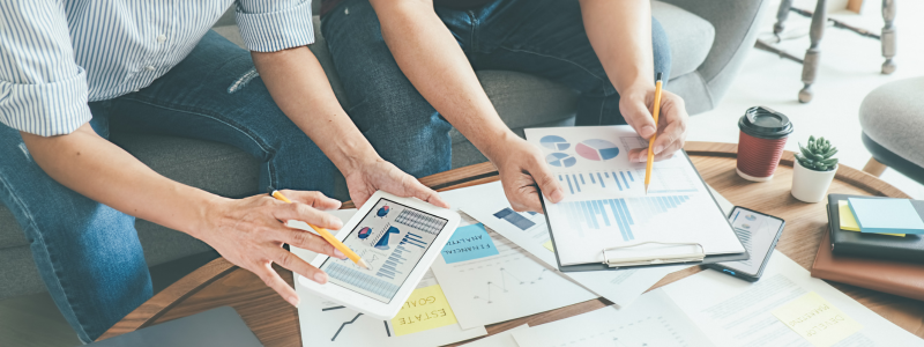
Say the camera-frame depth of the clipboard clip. 32.6 in
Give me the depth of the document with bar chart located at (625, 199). 36.3 in
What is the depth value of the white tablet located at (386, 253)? 33.3 in
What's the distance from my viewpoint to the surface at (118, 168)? 35.0 in
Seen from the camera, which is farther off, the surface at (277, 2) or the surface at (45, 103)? The surface at (277, 2)
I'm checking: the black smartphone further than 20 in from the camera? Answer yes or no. Yes
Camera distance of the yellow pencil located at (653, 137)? 39.2 in
